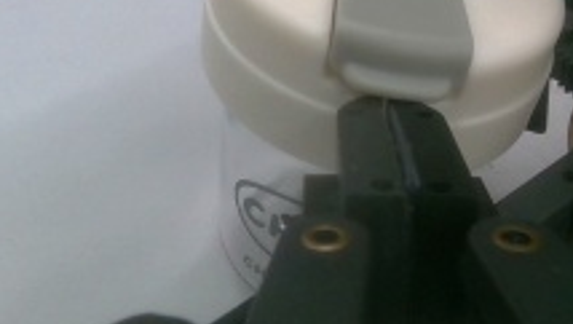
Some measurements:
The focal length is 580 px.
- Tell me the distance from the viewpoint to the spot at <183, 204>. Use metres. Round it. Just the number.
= 0.22
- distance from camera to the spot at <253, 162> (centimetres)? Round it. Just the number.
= 13
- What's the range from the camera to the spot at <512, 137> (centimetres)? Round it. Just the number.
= 11
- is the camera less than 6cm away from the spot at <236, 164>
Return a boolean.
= False
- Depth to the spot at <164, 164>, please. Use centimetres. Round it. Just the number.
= 23
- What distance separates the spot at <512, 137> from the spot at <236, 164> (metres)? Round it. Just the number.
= 0.07
